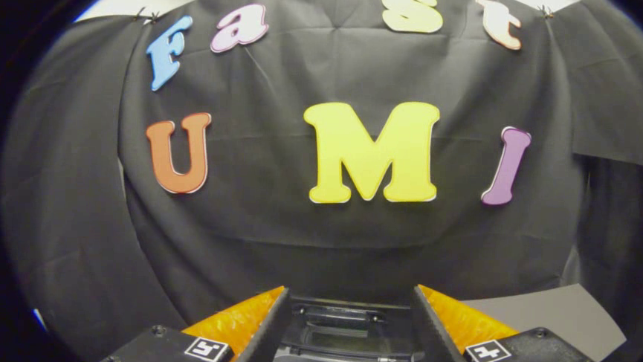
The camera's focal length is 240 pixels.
1. what depth is the point at <370, 173> at
In inches, please.
24.2
2. Is the camera closer to the point at <325, 134> than to the point at <155, 182>? Yes or no?
yes
3. Checking: how far is the point at <490, 102> from my camera right now (inches)?
20.2
4. Relative to the camera, is the point at <193, 342> nearer than the point at <559, 152>? Yes or no?
yes
5. How far does the camera sit from the point at <481, 276> (inches)?
25.2
6. Q: distance between the point at <490, 102> and the point at <559, 152> (inches)?
12.9
